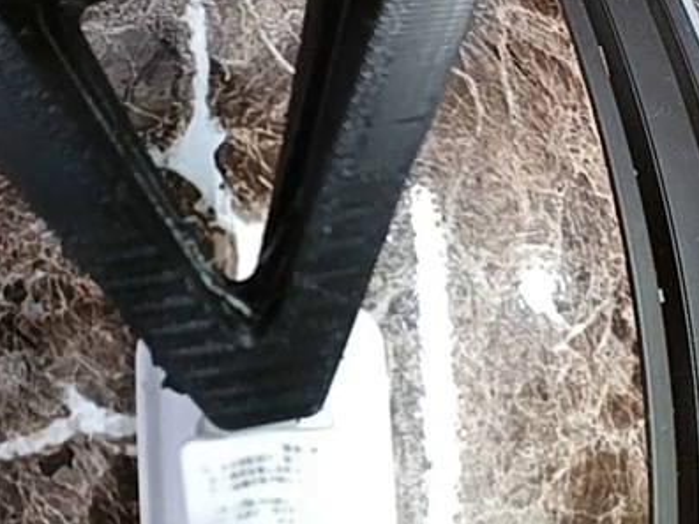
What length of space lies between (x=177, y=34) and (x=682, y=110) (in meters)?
0.156

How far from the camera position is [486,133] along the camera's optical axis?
0.513 feet

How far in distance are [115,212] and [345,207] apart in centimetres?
2.4

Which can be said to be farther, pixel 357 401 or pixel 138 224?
pixel 357 401

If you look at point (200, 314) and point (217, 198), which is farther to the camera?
point (217, 198)

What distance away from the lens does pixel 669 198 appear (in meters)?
0.161

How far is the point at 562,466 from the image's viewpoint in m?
0.133

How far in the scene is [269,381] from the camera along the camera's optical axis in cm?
7.6

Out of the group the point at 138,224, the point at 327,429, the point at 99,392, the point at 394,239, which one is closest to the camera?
the point at 138,224

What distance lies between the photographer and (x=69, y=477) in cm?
11.4

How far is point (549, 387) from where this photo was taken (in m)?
0.138

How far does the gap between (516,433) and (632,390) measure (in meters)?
0.035

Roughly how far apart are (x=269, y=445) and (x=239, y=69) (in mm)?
101

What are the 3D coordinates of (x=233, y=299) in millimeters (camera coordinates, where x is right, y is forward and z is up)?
(-14, 73, -5)

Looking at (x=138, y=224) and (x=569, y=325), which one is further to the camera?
(x=569, y=325)

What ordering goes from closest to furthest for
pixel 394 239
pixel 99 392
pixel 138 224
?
pixel 138 224 → pixel 99 392 → pixel 394 239

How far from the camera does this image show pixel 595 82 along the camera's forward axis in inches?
6.68

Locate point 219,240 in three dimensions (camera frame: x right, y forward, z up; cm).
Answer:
(-2.9, 13.5, 0.5)

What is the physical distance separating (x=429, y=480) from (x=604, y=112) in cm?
11.5

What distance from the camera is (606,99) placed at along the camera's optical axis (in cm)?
16.8

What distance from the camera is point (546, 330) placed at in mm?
142

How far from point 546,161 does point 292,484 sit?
0.364 ft

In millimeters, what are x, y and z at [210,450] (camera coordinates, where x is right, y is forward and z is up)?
(-20, 86, -28)
